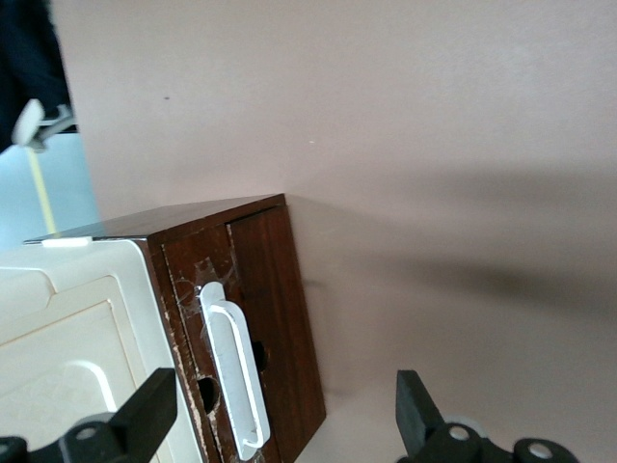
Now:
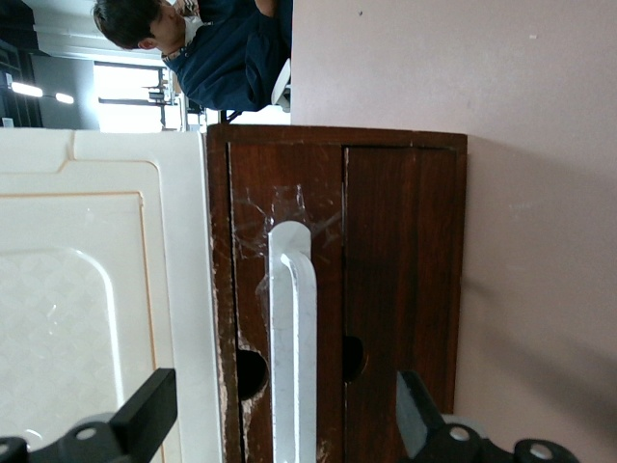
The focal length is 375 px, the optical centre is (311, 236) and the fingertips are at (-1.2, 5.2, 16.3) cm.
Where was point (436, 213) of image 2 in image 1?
[281, 246]
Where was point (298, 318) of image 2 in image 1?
[240, 340]
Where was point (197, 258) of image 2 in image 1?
[156, 331]
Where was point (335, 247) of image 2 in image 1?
[235, 288]
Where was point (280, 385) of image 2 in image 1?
[229, 391]
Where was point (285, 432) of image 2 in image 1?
[240, 420]
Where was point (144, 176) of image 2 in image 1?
[107, 286]
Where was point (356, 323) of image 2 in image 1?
[258, 332]
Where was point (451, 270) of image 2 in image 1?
[296, 277]
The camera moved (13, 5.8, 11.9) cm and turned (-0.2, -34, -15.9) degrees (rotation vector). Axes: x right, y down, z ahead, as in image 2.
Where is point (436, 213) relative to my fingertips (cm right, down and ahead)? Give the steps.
Same point in image 1: (281, 246)
Lens distortion: small
With the camera's turn undone = (281, 246) rotated by (0.2, 34, 15.9) degrees = (517, 271)
Disparity in x = 517 - 436 = 81 px
Pixels from centre = 517 - 311 = 206 px
Depth = (focal length * move right - pixels from centre * move ahead) / disparity = (375 * 13 - 206 * 11.9) / 81 = (4875 - 2451.4) / 81 = 2423.6 / 81 = 29.9 cm
Right of the camera = (x - centre x) * depth / focal length = (436 - 311) * 29.9 / 375 = 10.0 cm
Down from the camera = (y - centre y) * depth / focal length = (213 - 236) * 29.9 / 375 = -1.8 cm
From the fingertips = (right, down, depth) - fingertips = (10.0, -1.8, 29.9) - (-1.2, 5.2, 16.3) = (11.2, -7.0, 13.6) cm
Between the fingers? no
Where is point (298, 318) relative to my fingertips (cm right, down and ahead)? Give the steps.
Same point in image 1: (240, 340)
Lens distortion: small
With the camera's turn undone = (240, 340) rotated by (0.2, 34, 15.9) degrees = (441, 351)
Disparity in x = 441 - 298 = 143 px
Pixels from centre = 441 - 311 = 130 px
Depth = (focal length * move right - pixels from centre * move ahead) / disparity = (375 * 13 - 130 * 11.9) / 143 = (4875 - 1547) / 143 = 3328 / 143 = 23.3 cm
Right of the camera = (x - centre x) * depth / focal length = (298 - 311) * 23.3 / 375 = -0.8 cm
Down from the camera = (y - centre y) * depth / focal length = (318 - 236) * 23.3 / 375 = 5.1 cm
From the fingertips = (right, down, depth) - fingertips = (-0.8, 5.1, 23.3) - (-1.2, 5.2, 16.3) = (0.4, -0.1, 7.0) cm
Between the fingers? no
